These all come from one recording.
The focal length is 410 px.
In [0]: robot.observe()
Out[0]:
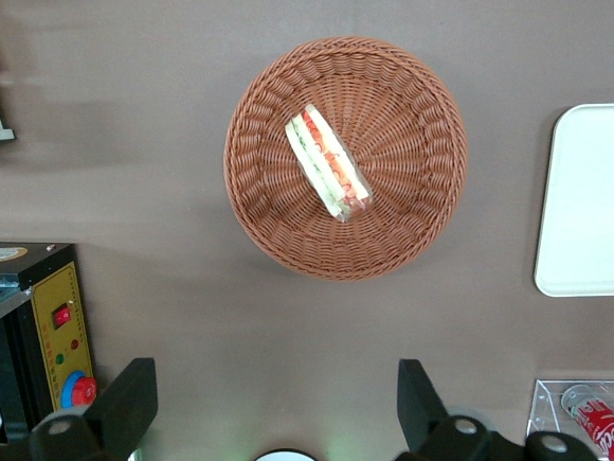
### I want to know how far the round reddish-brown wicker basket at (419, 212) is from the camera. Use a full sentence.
Relative to the camera, the round reddish-brown wicker basket at (419, 212) sits at a depth of 53.8 centimeters.

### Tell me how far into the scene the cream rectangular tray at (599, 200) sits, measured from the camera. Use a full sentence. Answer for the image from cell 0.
From the lens, the cream rectangular tray at (599, 200) is about 55.2 centimeters away.

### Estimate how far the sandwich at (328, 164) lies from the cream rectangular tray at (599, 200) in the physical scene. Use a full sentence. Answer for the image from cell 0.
The Euclidean distance from the cream rectangular tray at (599, 200) to the sandwich at (328, 164) measures 39.0 centimeters.

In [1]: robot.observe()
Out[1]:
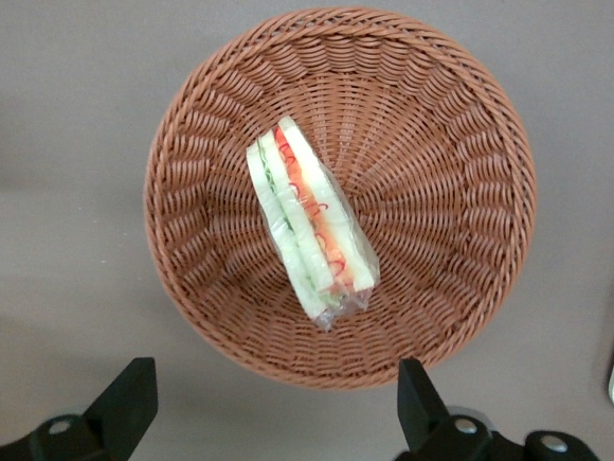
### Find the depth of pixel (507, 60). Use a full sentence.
Measured from the camera, pixel (507, 60) is 32.7 centimeters away.

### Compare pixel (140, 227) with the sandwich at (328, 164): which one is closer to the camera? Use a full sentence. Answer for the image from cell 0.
Of pixel (140, 227) and the sandwich at (328, 164), the lower depth value goes to the sandwich at (328, 164).

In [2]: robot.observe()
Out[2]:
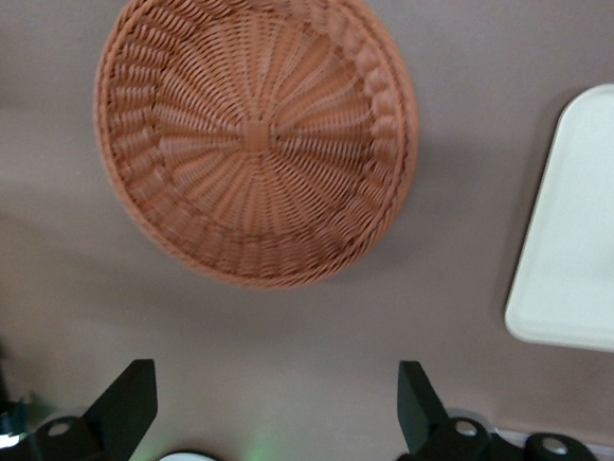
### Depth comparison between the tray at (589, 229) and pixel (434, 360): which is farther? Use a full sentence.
Of the two, the tray at (589, 229) and pixel (434, 360), the farther is pixel (434, 360).

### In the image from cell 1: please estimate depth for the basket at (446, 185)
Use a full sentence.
The range from the camera to the basket at (446, 185) is 33.8 centimeters.

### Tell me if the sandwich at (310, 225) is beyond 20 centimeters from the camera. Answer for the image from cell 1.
yep

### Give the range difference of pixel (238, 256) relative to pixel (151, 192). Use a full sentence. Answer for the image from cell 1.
The distance from the camera to pixel (238, 256) exceeds that to pixel (151, 192) by 5.7 centimeters.

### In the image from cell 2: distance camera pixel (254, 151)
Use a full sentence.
The camera sees pixel (254, 151) at a depth of 40.9 centimeters.

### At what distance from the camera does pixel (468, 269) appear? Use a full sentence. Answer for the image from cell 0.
The distance between the lens and pixel (468, 269) is 58.7 centimeters.

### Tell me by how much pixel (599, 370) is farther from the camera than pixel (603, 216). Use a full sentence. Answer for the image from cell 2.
Taking pixel (603, 216) as the reference, pixel (599, 370) is farther away by 6.5 centimeters.

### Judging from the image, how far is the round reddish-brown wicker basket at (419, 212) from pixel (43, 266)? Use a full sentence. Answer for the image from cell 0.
distance from the round reddish-brown wicker basket at (419, 212) to pixel (43, 266) is roughly 48.6 centimeters

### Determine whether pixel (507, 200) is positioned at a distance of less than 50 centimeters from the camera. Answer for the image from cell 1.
yep

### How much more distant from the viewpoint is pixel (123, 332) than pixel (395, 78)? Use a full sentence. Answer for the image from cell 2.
Relative to pixel (395, 78), pixel (123, 332) is further back by 22.0 centimeters.

